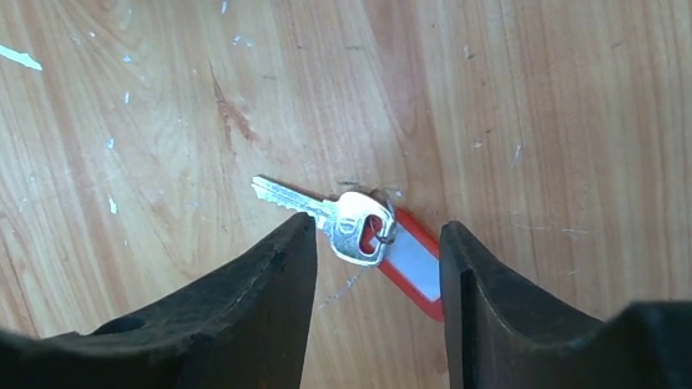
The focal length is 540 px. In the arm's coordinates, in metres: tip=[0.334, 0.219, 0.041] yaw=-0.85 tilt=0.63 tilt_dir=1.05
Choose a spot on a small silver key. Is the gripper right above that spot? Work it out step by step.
Small silver key: pixel (342, 213)
Where the gripper would land: (399, 196)
Offset right in the picture ≈ -0.019 m
Offset up in the picture ≈ -0.007 m
Picture right, in the arm's axes = (cos(yaw), sin(yaw)) = (cos(-0.85), sin(-0.85)) = (0.660, -0.751)
Picture up, in the arm's axes = (-sin(yaw), cos(yaw)) = (0.751, 0.660)
Move = offset right * picture right + offset up * picture up = -0.019 * (0.660, -0.751) + (-0.007) * (0.751, 0.660) = (-0.018, 0.010) m
Target = tip + move = (0.334, 0.219) + (-0.018, 0.010) = (0.316, 0.229) m
Distance to move = sqrt((-0.018)^2 + 0.010^2) = 0.021 m
Lined up (within 0.02 m)? 0.021 >= 0.02, so no
